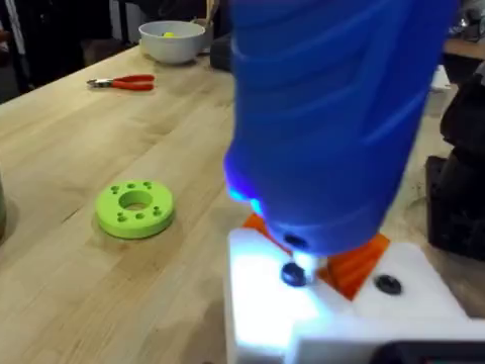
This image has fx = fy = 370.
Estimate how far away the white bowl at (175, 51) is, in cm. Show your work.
Actual size ≈ 14.2 cm
Edge pixels: (140, 42), (203, 42)
Size in the image = 203 − 140 = 63 px
Distance = focal length × actual size / size in the image = 370 × 14.2 / 63 = 83.4 cm
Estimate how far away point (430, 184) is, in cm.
48.8
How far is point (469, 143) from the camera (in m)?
0.38
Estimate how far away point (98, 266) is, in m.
0.37
